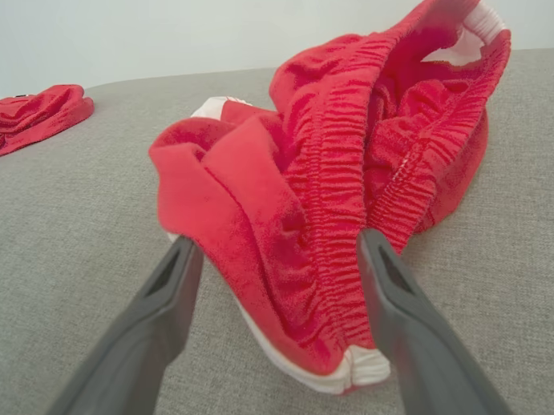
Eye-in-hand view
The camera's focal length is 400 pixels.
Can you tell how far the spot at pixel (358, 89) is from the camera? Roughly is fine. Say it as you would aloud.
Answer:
Sixteen centimetres.
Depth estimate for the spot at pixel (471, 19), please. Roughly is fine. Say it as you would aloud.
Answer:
Eighteen centimetres.
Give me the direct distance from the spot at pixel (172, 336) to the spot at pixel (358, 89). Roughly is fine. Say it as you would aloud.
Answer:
Twelve centimetres.
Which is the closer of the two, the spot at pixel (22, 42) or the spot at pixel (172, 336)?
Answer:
The spot at pixel (172, 336).
